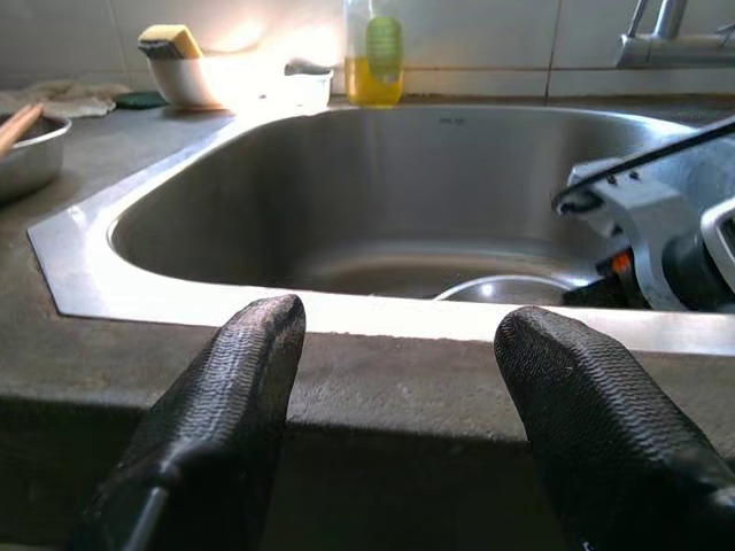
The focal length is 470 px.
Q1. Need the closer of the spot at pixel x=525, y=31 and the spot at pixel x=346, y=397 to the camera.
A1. The spot at pixel x=346, y=397 is nearer the lens.

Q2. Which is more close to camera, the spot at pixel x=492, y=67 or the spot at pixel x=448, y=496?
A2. Closer: the spot at pixel x=448, y=496

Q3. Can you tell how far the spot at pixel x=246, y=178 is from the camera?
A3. That's 449 mm.

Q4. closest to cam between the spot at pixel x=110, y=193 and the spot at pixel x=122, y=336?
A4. Closer: the spot at pixel x=122, y=336

